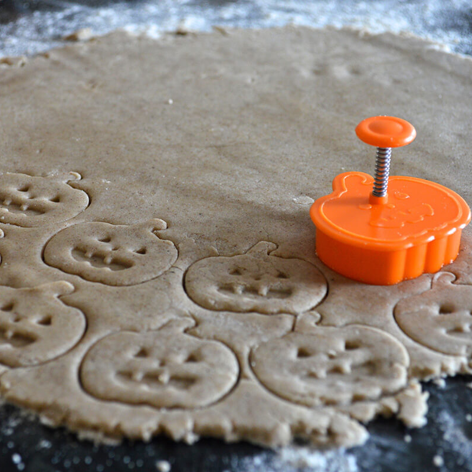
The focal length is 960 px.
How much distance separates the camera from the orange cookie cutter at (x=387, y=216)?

roughly 38.2 cm

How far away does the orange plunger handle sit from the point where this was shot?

roughly 36.7 cm

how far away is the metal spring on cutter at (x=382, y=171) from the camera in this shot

roughly 38.1 cm

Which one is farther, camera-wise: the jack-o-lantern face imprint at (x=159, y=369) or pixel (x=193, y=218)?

pixel (x=193, y=218)

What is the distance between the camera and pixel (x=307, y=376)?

roughly 34.3 cm

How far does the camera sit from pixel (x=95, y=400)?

roughly 33.6 cm

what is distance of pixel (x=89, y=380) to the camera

roughly 34.2 cm

